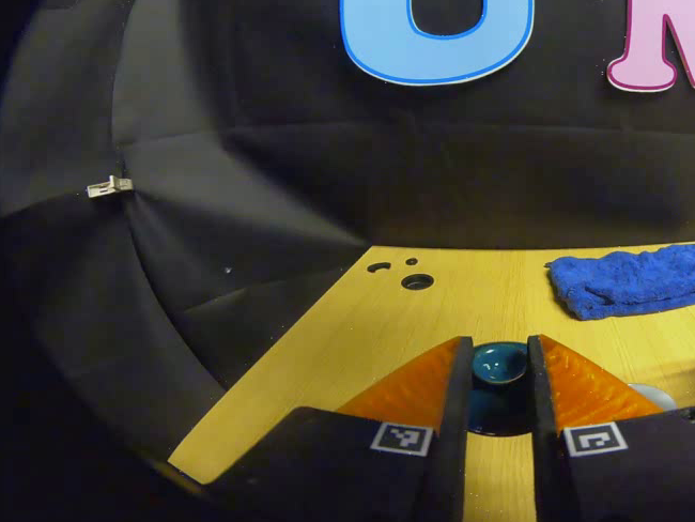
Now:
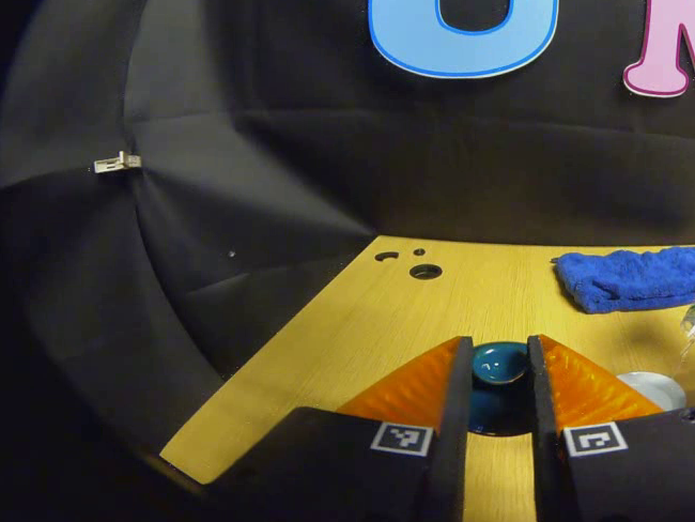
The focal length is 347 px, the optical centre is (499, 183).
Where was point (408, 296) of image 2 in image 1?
[401, 306]
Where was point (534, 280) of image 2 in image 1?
[526, 287]
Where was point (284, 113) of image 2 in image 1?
[268, 129]
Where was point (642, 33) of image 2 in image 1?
[624, 27]
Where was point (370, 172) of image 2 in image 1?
[357, 184]
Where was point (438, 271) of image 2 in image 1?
[430, 280]
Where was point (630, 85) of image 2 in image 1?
[615, 81]
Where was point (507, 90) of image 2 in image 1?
[487, 93]
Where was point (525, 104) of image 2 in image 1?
[506, 107]
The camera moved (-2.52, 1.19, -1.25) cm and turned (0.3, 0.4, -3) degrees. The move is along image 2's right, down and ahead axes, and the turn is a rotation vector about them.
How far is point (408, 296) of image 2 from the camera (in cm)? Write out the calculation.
In image 1: (401, 306)
Lens distortion: too large to triangulate
Estimated depth: about 46.5 cm
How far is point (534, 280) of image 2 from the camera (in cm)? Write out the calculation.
In image 1: (526, 287)
Lens distortion: too large to triangulate
Estimated depth: about 53.3 cm
